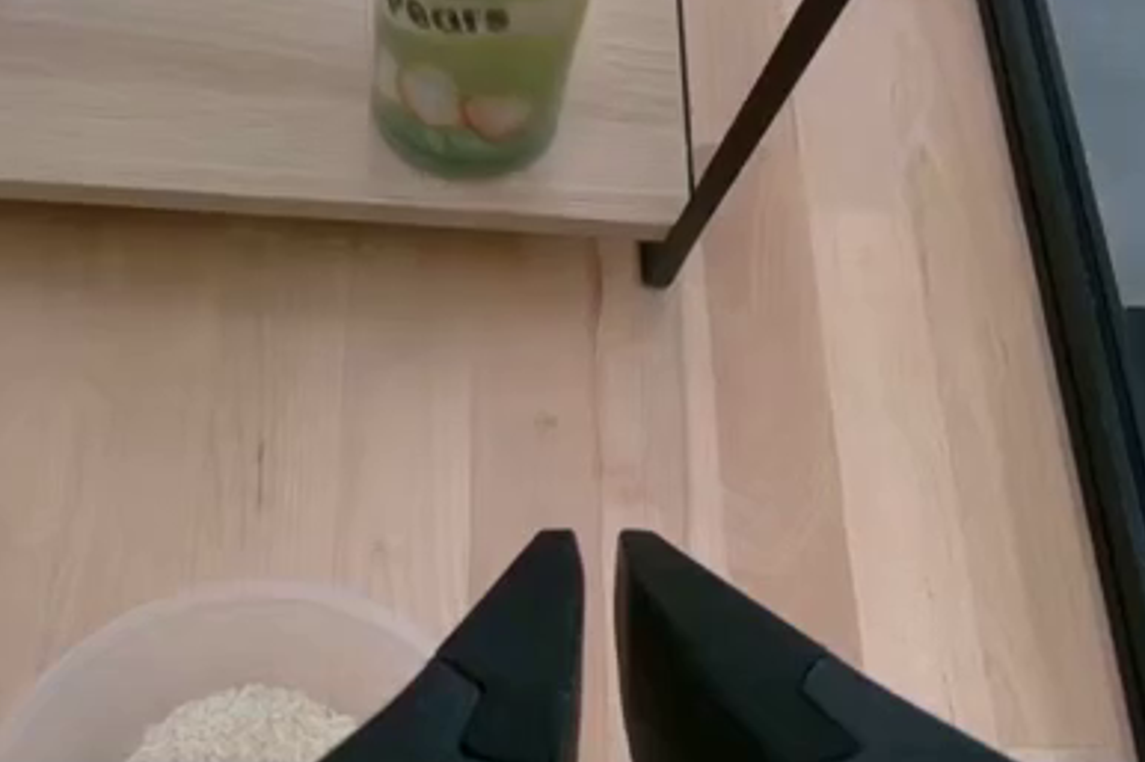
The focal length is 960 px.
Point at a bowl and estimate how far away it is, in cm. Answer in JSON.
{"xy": [304, 638], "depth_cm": 29.4}
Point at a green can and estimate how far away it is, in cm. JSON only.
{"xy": [482, 1], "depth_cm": 25.7}
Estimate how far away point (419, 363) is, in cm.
36.1
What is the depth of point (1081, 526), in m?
0.372
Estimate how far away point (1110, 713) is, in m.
0.349
